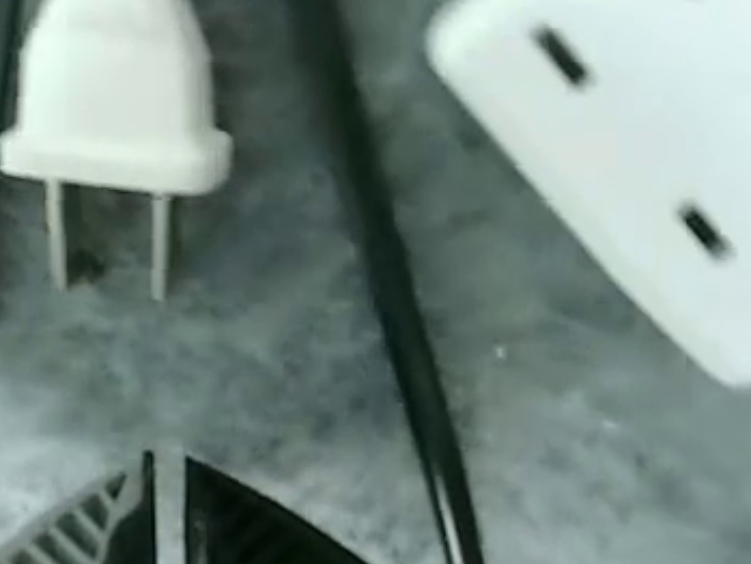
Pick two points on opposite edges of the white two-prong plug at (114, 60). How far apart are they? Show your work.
True size ≈ 2.0 cm
Edge pixels: (20, 60), (209, 60)
Apparent size = 209 − 20 = 189 px
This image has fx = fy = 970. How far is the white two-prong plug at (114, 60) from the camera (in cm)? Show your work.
Distance = focal length × true size ÷ apparent size = 970 × 2.0 ÷ 189 = 10.3 cm
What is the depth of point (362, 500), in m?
0.125
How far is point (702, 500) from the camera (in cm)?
12.0
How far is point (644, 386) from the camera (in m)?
0.116
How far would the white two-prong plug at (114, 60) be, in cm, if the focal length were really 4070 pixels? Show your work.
Distance = focal length × true size ÷ apparent size = 4070 × 2.0 ÷ 189 = 43.1 cm
